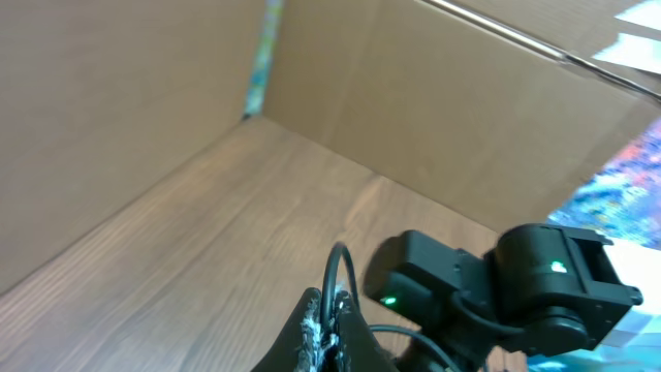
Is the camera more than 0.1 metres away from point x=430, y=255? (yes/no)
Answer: yes
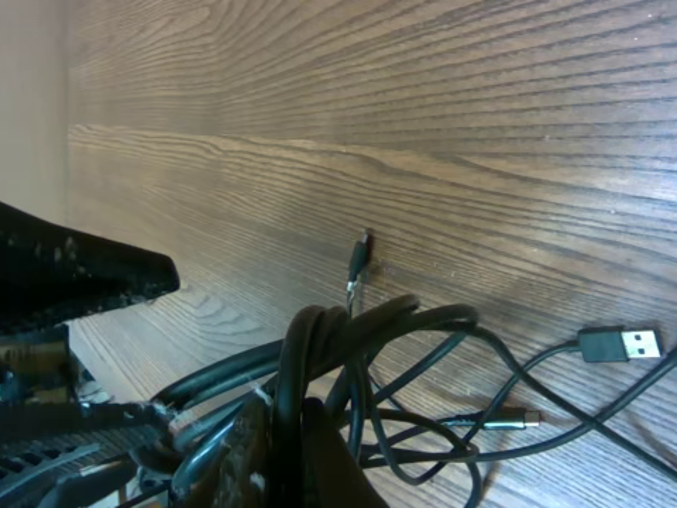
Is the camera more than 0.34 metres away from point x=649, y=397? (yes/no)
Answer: no
